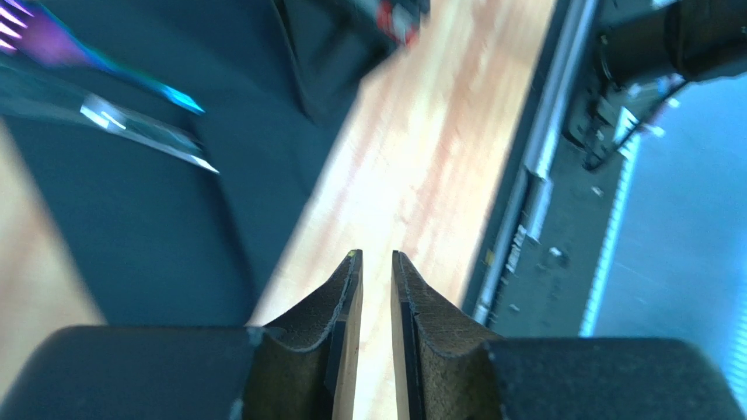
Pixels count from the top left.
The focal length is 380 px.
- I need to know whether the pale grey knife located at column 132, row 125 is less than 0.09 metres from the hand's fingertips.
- No.
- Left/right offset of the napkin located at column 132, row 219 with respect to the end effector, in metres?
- The lateral offset of the napkin located at column 132, row 219 from the gripper fingertips is 0.130 metres left.
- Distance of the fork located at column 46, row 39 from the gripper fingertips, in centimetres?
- The Euclidean distance from the gripper fingertips to the fork located at column 46, row 39 is 19.1 centimetres.
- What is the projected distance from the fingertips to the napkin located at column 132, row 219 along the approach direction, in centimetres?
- Counting only the direction the gripper points, the napkin located at column 132, row 219 is ahead of the jaw tips by 4.2 centimetres.
